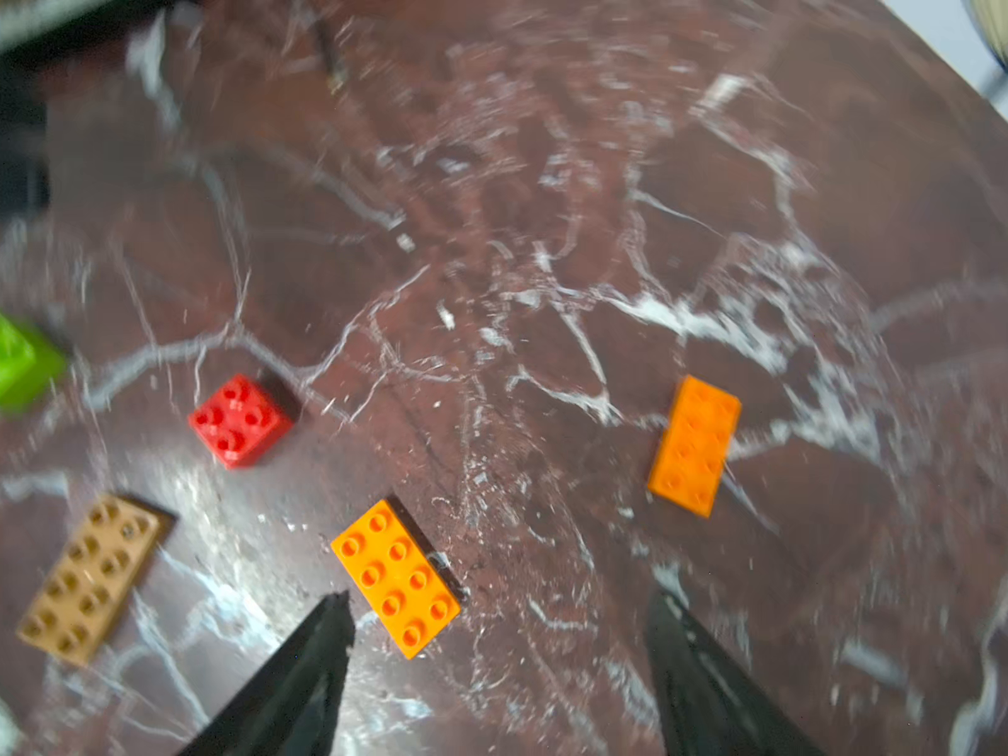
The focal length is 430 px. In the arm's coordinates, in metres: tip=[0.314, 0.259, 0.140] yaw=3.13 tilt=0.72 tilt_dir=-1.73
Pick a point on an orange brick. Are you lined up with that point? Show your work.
Orange brick: at (689, 465)
Going straight down, the gripper lands at: (465, 539)
Error right in the image ≈ 0.119 m
Error up in the image ≈ 0.036 m
Image right, in the arm's axes = (cos(yaw), sin(yaw)) = (cos(3.13), sin(3.13)) = (-1.000, 0.012)
Image up, in the arm's axes = (-sin(yaw), cos(yaw)) = (-0.012, -1.000)
Move = error right * image right + error up * image up = 0.119 * (-1.000, 0.012) + 0.036 * (-0.012, -1.000) = (-0.119, -0.035) m
Goal = tip + move = (0.314, 0.259) + (-0.119, -0.035) = (0.195, 0.224) m
Distance to move = sqrt((-0.119)^2 + (-0.035)^2) = 0.124 m
Lined up (within 0.02 m)? 0.124 >= 0.02, so no
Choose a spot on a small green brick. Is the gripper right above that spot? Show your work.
Small green brick: at (0, 363)
Going straight down, the gripper lands at: (465, 539)
Error right in the image ≈ -0.239 m
Error up in the image ≈ 0.080 m
Image right, in the arm's axes = (cos(yaw), sin(yaw)) = (cos(3.13), sin(3.13)) = (-1.000, 0.012)
Image up, in the arm's axes = (-sin(yaw), cos(yaw)) = (-0.012, -1.000)
Move = error right * image right + error up * image up = -0.239 * (-1.000, 0.012) + 0.080 * (-0.012, -1.000) = (0.238, -0.083) m
Goal = tip + move = (0.314, 0.259) + (0.238, -0.083) = (0.552, 0.176) m
Distance to move = sqrt(0.238^2 + (-0.083)^2) = 0.252 m
Lined up (within 0.02 m)? 0.252 >= 0.02, so no
